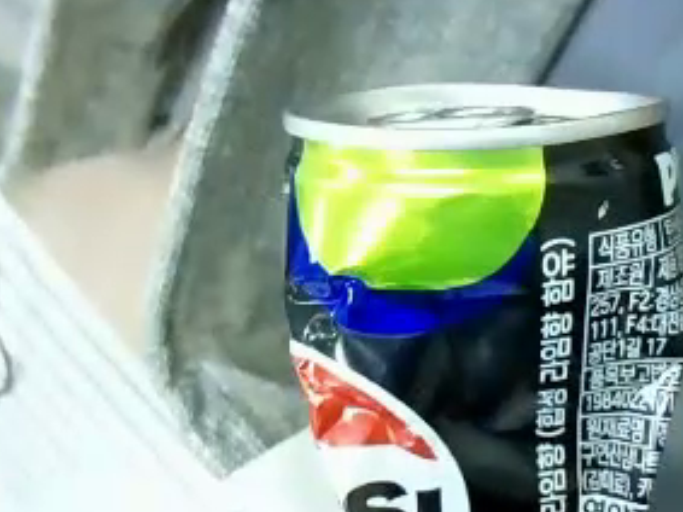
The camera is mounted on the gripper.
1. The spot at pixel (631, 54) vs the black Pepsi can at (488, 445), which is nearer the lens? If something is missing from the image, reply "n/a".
The black Pepsi can at (488, 445)
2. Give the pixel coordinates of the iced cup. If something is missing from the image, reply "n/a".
n/a
